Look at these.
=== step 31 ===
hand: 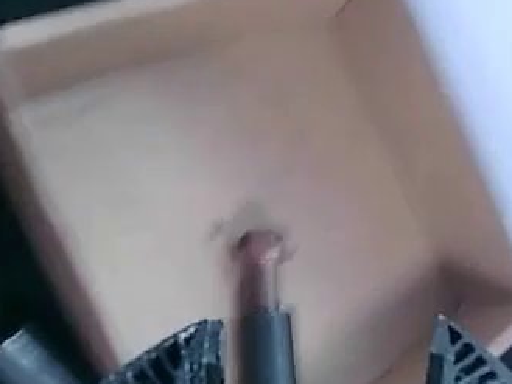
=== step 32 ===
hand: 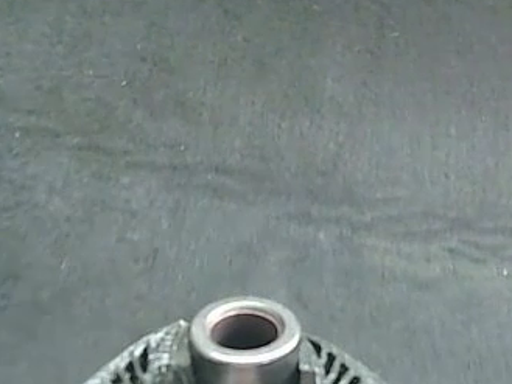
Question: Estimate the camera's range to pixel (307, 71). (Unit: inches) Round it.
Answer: 12 inches

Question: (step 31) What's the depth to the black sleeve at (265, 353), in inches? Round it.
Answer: 9 inches

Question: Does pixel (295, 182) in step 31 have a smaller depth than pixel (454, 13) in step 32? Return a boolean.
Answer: true

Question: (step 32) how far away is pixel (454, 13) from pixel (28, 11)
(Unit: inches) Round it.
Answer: 8 inches

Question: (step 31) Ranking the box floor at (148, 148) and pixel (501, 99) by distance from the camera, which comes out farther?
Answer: pixel (501, 99)

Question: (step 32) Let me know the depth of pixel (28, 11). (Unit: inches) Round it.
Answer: 10 inches

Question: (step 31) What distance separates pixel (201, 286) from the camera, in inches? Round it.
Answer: 10 inches

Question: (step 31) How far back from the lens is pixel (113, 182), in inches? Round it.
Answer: 9 inches

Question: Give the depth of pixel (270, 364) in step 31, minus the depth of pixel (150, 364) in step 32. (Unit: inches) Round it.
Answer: 5 inches

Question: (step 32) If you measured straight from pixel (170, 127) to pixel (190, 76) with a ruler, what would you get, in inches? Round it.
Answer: 1 inch

